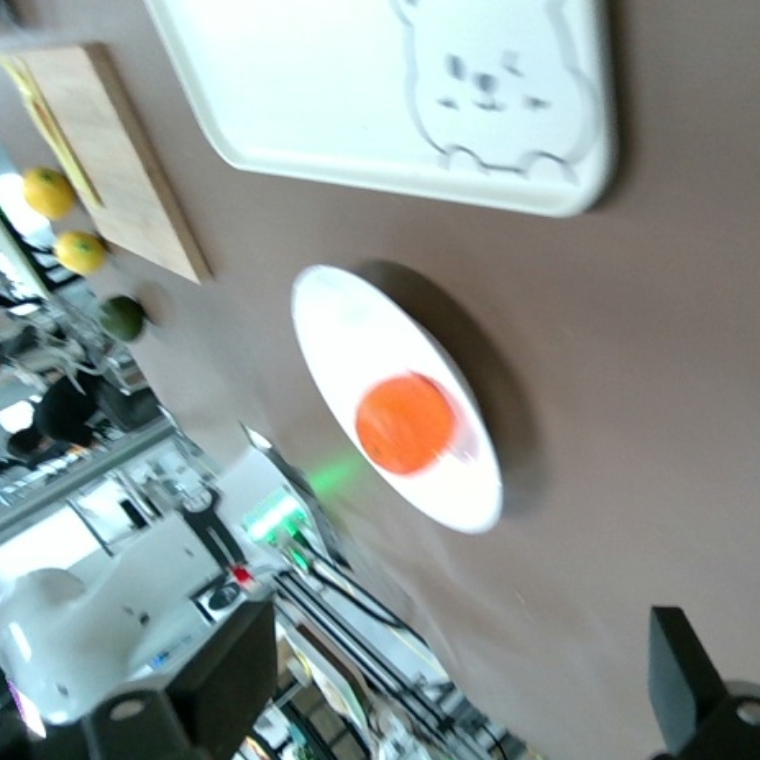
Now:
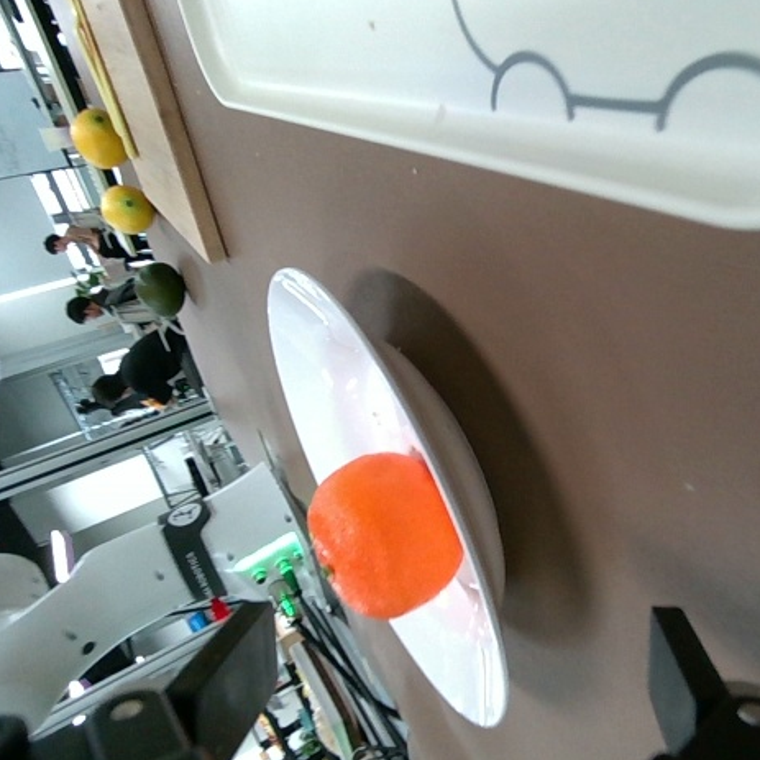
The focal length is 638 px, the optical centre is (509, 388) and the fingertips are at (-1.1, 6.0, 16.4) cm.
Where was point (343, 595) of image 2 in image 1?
[388, 465]
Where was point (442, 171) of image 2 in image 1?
[417, 202]
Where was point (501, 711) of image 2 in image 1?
[494, 514]
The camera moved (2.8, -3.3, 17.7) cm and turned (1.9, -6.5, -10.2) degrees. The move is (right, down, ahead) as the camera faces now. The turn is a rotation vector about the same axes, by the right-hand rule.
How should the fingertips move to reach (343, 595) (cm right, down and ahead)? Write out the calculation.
Same point in image 1: (388, 465)
Lens distortion: small
Without the rotation = (388, 465) rotated by (-1.9, 6.5, 10.2) degrees = (448, 469)
Disparity in y = 469 - 595 = -126 px
Pixels from centre = 469 - 388 = 81 px
Depth = (focal length · move down - pixels from centre · move ahead) / disparity = (638 · (-3.3) - 81 · 17.7) / (-126) = (-2105.4 - 1433.7) / (-126) = -3539.1 / (-126) = 28.1 cm
Right of the camera = (x - centre x) · depth / focal length = (343 - 509) · 28.1 / 638 = -7.3 cm
Down from the camera = (y - centre y) · depth / focal length = (595 - 388) · 28.1 / 638 = 9.1 cm
From the fingertips = (right, down, depth) - fingertips = (-7.3, 9.1, 28.1) - (-1.1, 6.0, 16.4) = (-6.2, 3.1, 11.7) cm
Between the fingers? no
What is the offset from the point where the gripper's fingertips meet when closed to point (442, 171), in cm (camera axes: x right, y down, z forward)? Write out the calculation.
Same point in image 1: (417, 202)
Lens distortion: small
Without the rotation = (417, 202) rotated by (-1.9, 6.5, 10.2) degrees = (522, 219)
Disparity in x = 522 - 442 = 80 px
Pixels from centre = 522 - 509 = 13 px
Depth = (focal length · move right - pixels from centre · move ahead) / disparity = (638 · 2.8 - 13 · 17.7) / 80 = (1786.4 - 230.1) / 80 = 1556.3 / 80 = 19.5 cm
Right of the camera = (x - centre x) · depth / focal length = (442 - 509) · 19.5 / 638 = -2.0 cm
Down from the camera = (y - centre y) · depth / focal length = (171 - 388) · 19.5 / 638 = -6.6 cm
From the fingertips = (right, down, depth) - fingertips = (-2.0, -6.6, 19.5) - (-1.1, 6.0, 16.4) = (-0.9, -12.6, 3.1) cm
Between the fingers? no
